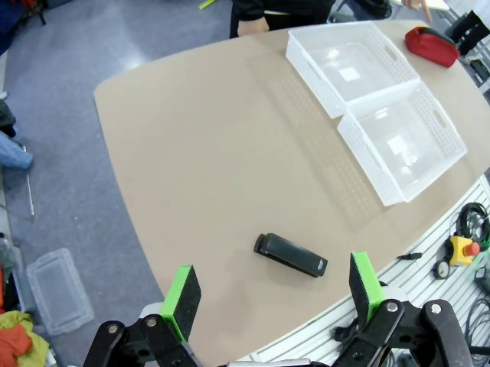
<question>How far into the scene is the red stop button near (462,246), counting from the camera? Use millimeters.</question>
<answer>~605 mm</answer>
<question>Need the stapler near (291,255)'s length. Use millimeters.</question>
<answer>~122 mm</answer>
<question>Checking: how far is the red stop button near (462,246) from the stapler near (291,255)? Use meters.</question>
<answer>~0.58 m</answer>
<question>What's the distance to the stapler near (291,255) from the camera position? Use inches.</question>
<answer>~16 in</answer>
